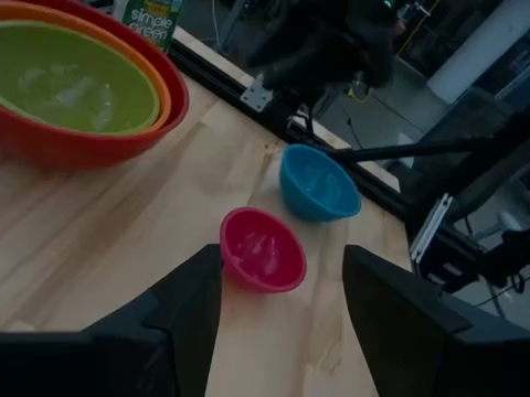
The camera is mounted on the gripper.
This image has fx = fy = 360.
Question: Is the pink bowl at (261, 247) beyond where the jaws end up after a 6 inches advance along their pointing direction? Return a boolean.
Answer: True

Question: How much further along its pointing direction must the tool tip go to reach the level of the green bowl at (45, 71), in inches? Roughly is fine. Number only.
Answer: 14

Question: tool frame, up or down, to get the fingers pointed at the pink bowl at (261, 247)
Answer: down

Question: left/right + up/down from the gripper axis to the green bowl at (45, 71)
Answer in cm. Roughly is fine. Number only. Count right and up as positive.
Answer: [-26, 6]

